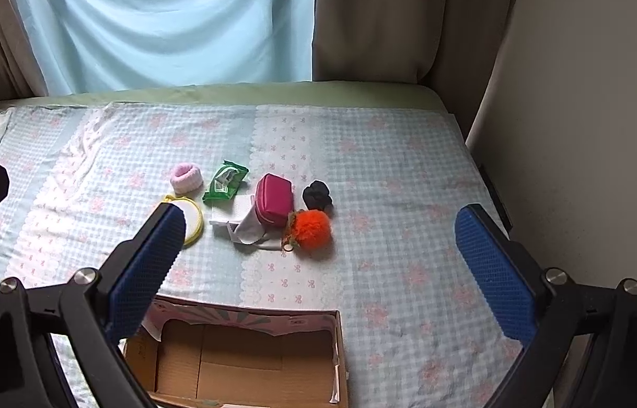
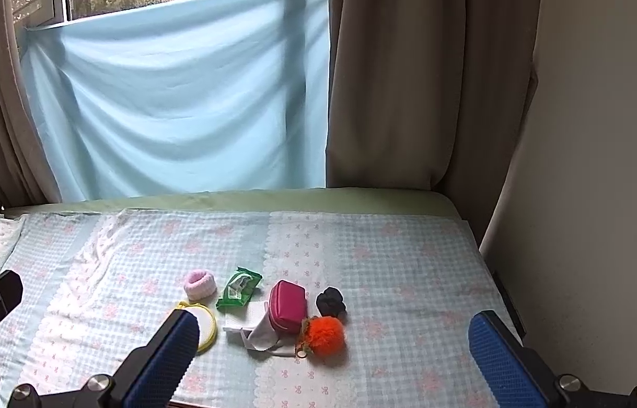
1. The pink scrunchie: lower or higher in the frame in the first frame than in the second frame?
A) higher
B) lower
A
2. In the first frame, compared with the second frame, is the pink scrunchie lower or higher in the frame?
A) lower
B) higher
B
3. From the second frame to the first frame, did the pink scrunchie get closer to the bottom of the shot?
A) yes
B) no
B
